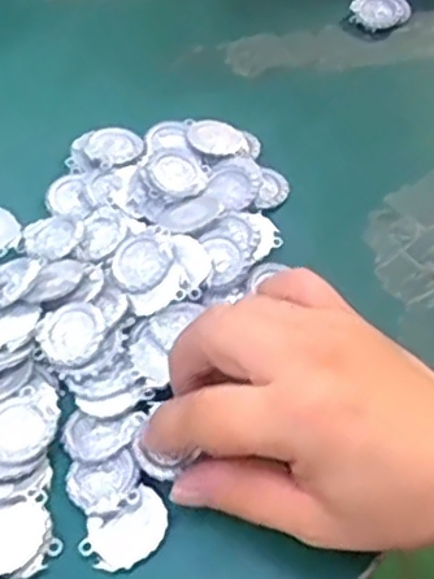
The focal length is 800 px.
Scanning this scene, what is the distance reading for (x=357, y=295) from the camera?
0.365 m

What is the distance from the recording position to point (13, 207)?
0.392 m

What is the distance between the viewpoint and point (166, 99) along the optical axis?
0.435 m

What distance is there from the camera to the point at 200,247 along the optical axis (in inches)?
14.34

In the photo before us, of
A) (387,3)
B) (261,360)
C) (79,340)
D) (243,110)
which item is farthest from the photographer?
(387,3)

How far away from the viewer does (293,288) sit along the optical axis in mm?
312

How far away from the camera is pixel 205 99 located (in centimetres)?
43.4

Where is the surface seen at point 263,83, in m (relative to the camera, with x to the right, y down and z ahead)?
(0.026, -0.116, 0.442)

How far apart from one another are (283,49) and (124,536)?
0.938 feet

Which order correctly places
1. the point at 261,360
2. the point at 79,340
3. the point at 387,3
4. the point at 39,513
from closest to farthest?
the point at 261,360
the point at 39,513
the point at 79,340
the point at 387,3

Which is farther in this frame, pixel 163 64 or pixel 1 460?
pixel 163 64

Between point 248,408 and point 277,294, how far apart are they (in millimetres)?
58

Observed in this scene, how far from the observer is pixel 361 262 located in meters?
0.373

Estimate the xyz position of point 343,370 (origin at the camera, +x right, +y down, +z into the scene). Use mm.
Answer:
(44, 28, 276)

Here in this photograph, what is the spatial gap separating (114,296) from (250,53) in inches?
7.33

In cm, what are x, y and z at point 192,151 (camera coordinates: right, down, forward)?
(-1.2, -7.0, 40.3)

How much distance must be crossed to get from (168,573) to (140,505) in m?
0.026

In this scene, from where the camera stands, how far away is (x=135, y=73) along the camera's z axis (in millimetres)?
446

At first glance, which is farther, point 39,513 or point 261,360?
point 39,513

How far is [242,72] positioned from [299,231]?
0.121 meters

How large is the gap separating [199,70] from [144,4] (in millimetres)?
67

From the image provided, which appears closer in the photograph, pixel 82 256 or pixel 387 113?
pixel 82 256

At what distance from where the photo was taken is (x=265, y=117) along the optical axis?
1.392 feet
